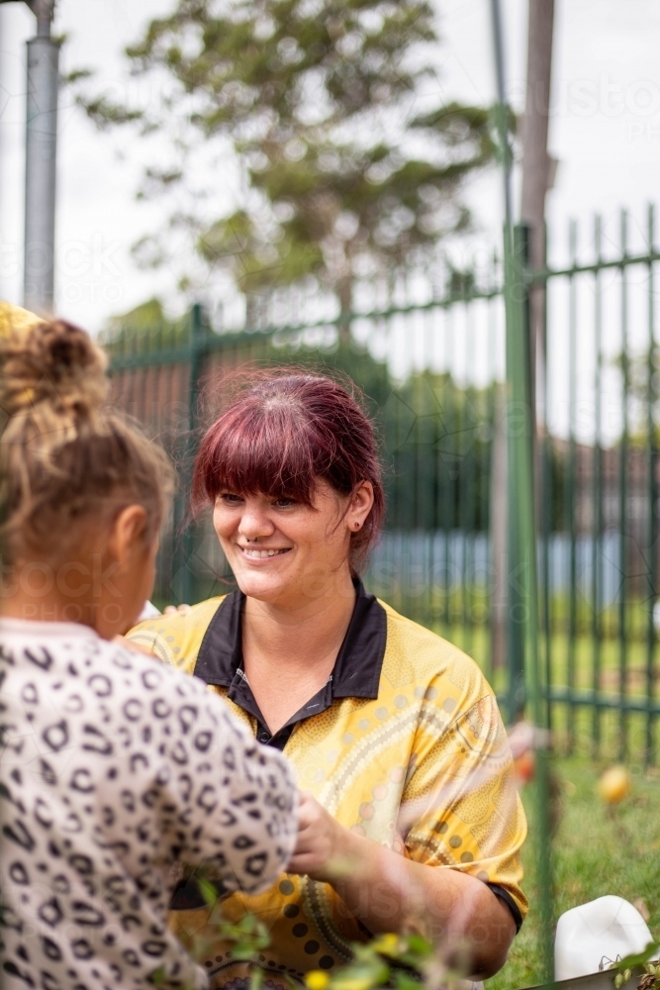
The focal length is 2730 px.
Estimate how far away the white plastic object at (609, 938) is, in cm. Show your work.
Endpoints: (554, 969), (649, 930)
Physical size ≈ 10.7 cm
Size in the image = √((649 - 554)² + (969 - 930)²) = 103 px
Distance from the camera = focal length × physical size / size in the image = 2730 × 10.7 / 103 = 283.6 cm
